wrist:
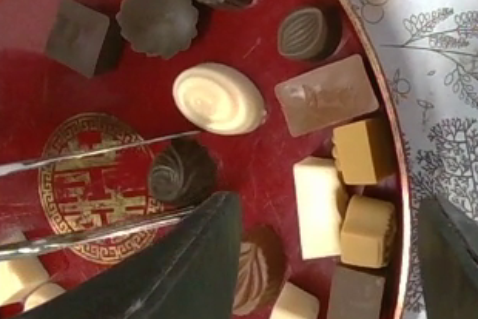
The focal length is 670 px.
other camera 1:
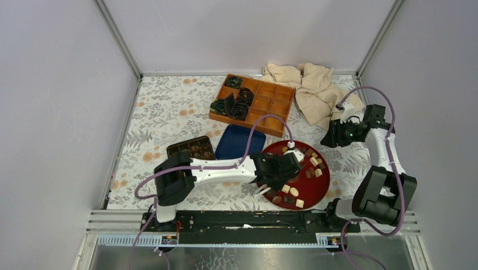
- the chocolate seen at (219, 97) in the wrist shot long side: 3.9 centimetres
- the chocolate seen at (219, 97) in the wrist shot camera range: 26.2 centimetres
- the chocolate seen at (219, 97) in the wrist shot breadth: 2.7 centimetres
